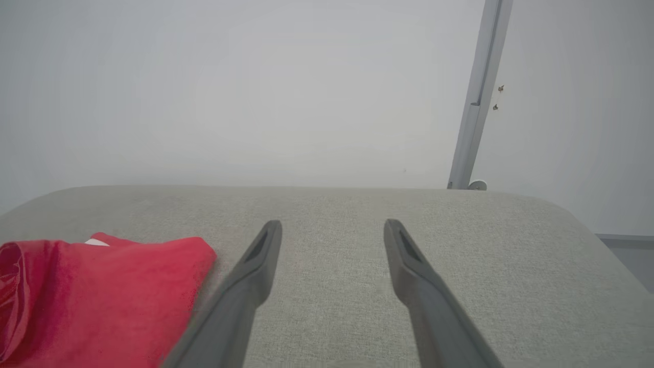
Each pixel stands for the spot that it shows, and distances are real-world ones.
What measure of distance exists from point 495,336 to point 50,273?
426 millimetres

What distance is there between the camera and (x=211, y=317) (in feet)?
0.209

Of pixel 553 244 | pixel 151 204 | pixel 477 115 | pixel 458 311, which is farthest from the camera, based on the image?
pixel 477 115

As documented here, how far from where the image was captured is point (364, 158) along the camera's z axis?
59.7 cm

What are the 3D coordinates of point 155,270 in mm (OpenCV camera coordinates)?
(-169, 88, 246)

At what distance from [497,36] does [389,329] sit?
560 millimetres

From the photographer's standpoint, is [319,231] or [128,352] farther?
[319,231]

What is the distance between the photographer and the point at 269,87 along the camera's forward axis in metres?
0.538

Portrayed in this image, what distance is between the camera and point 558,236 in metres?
0.312

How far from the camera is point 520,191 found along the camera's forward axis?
63.3 centimetres

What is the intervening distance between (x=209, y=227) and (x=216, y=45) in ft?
1.222

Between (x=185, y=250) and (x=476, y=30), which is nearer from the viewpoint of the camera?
(x=185, y=250)

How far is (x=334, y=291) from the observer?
26.0 cm

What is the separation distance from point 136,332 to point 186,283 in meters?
0.053

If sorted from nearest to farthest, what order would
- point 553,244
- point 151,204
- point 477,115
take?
point 553,244, point 151,204, point 477,115

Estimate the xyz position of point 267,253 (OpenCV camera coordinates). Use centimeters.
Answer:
(-2.0, 2.5, 8.6)

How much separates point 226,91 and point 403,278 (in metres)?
0.577

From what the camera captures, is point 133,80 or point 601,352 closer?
point 601,352

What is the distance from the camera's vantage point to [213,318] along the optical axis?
0.064 metres

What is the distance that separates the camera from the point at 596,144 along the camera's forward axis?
552 mm

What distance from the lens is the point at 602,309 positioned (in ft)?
0.732

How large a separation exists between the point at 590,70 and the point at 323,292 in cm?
67.8

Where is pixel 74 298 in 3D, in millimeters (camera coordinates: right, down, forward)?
(-235, 109, 225)
